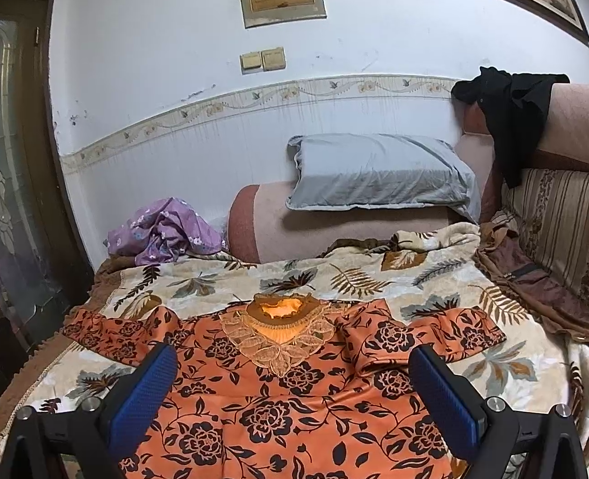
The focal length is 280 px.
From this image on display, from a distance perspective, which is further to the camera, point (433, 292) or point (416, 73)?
point (416, 73)

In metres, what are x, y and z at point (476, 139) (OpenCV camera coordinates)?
(0.700, -0.400, 0.861)

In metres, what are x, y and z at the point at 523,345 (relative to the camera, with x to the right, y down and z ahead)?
(0.429, 0.185, 0.361)

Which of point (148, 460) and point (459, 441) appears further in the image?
point (148, 460)

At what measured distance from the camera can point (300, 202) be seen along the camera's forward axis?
2.549 feet

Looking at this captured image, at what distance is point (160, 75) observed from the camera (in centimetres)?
93.1

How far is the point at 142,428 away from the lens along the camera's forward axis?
0.069 metres

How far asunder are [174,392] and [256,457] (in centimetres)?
18.3

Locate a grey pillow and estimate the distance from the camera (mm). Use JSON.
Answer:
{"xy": [375, 174], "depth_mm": 741}

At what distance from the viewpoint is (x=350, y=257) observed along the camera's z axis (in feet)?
2.555

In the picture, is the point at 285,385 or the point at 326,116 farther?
the point at 326,116

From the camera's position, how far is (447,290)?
0.575 meters

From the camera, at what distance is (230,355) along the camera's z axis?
0.485m

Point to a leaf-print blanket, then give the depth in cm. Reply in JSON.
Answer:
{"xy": [375, 277], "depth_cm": 68.5}

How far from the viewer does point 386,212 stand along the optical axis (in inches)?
31.84

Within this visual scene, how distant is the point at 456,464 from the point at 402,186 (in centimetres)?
69.3

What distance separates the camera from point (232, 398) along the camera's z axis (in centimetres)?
36.1

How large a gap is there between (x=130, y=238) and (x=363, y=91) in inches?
39.42

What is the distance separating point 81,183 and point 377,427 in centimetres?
151.7

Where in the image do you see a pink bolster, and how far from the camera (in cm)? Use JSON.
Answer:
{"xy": [267, 232], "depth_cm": 85.1}

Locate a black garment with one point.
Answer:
(512,110)

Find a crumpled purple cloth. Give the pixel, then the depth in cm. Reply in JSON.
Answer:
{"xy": [164, 232], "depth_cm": 80.8}
